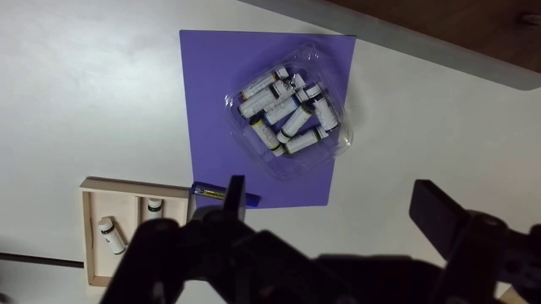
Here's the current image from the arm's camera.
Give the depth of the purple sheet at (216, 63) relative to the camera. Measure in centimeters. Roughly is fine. 47 centimeters
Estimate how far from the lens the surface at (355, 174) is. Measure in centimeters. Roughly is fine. 60 centimeters
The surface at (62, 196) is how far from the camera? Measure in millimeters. 556 millimeters
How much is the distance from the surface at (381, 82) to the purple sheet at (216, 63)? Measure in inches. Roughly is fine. 11 inches
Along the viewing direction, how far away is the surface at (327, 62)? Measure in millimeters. 484 millimeters
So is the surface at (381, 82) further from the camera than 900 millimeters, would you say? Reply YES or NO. NO
